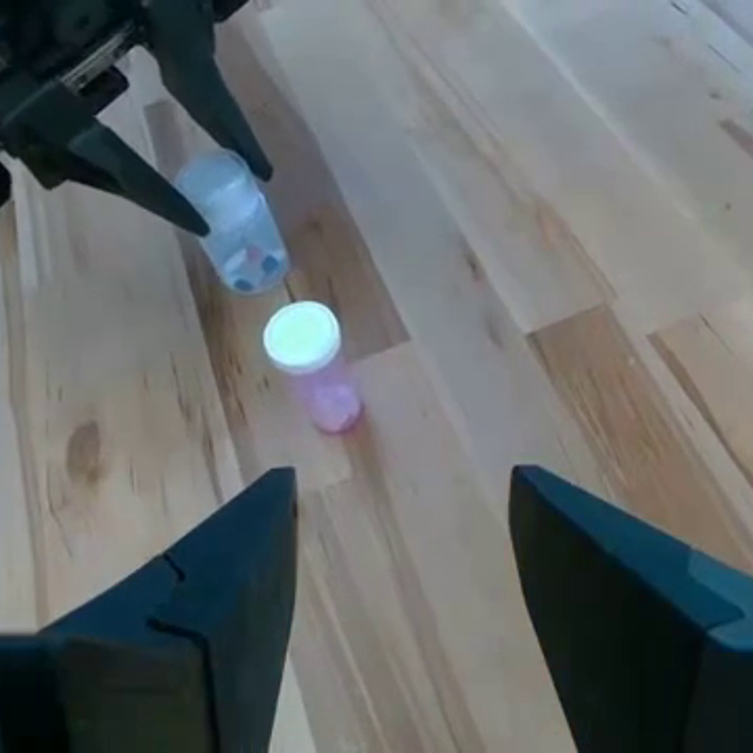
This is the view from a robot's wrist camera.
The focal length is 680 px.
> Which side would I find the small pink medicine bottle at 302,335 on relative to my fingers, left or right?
left
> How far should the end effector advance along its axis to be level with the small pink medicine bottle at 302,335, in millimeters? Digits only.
130
